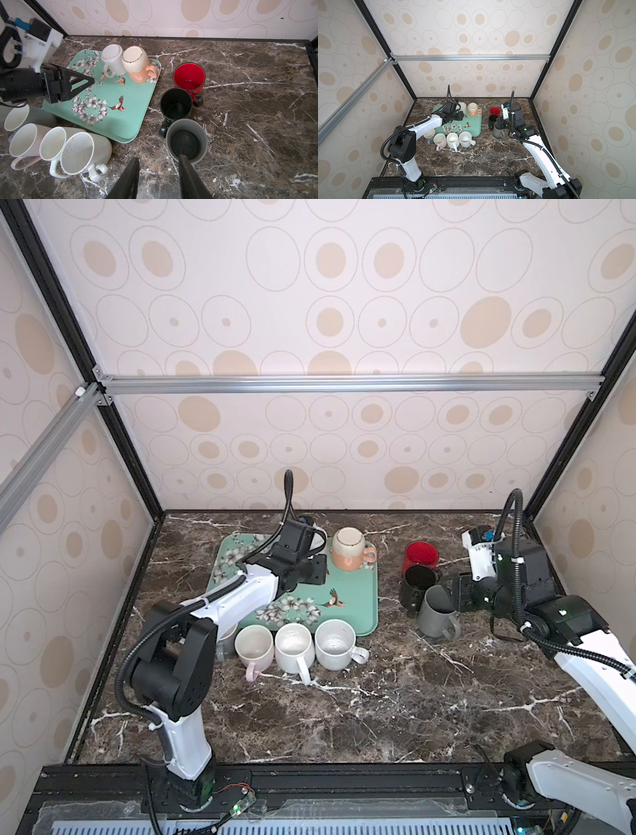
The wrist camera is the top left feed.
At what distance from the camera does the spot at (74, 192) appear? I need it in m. around 0.321 meters
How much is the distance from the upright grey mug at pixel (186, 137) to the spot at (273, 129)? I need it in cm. around 22.7 centimeters
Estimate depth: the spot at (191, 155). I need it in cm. around 29.5 centimeters
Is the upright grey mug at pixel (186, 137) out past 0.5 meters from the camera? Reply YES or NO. NO
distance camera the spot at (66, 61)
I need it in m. around 0.567 meters
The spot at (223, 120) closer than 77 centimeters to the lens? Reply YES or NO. YES
